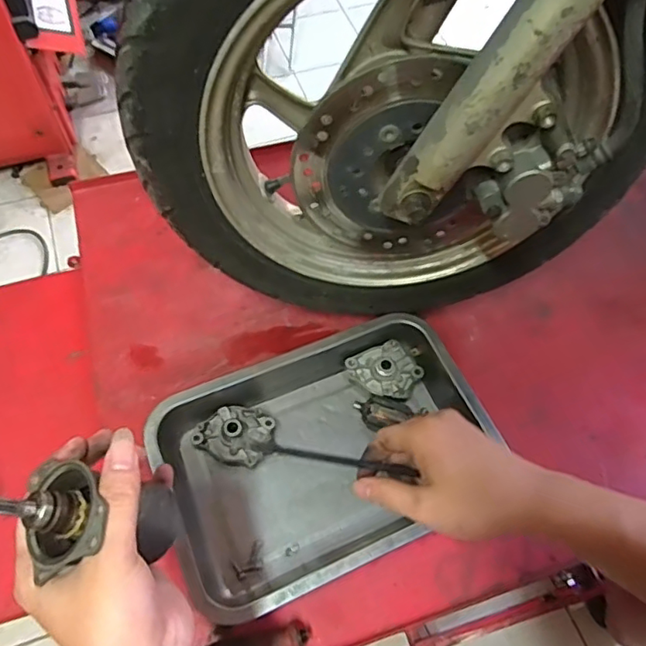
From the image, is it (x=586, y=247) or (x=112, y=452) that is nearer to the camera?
(x=112, y=452)

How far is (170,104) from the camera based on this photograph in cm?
41.6

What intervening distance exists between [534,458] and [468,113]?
0.379 m

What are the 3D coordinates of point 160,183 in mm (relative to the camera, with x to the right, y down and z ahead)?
(-134, -116, 471)

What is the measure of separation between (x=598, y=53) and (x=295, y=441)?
0.422 m

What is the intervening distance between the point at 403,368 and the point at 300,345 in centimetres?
12.0

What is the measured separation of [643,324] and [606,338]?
47 mm

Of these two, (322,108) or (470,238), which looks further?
(470,238)

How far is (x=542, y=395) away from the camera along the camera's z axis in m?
0.620

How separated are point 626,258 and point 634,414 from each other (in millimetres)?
203

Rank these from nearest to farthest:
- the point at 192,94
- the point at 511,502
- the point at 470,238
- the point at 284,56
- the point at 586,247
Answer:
the point at 511,502, the point at 192,94, the point at 470,238, the point at 586,247, the point at 284,56

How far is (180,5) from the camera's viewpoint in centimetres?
36.3

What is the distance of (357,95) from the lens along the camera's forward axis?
0.404 meters

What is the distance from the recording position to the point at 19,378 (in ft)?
2.009

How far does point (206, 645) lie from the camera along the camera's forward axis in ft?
1.595

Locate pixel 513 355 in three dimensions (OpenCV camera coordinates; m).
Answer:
(0.212, 0.036, 0.635)

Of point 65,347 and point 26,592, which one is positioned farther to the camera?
point 65,347

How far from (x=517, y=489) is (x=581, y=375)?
0.307 metres

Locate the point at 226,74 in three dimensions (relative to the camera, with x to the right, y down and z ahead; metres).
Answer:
(-0.069, -0.178, 0.408)

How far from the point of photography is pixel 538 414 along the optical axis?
2.007 ft

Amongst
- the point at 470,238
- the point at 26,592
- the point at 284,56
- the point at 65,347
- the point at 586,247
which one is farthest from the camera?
the point at 284,56

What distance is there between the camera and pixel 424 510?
0.385 metres

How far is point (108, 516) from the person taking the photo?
0.983 feet
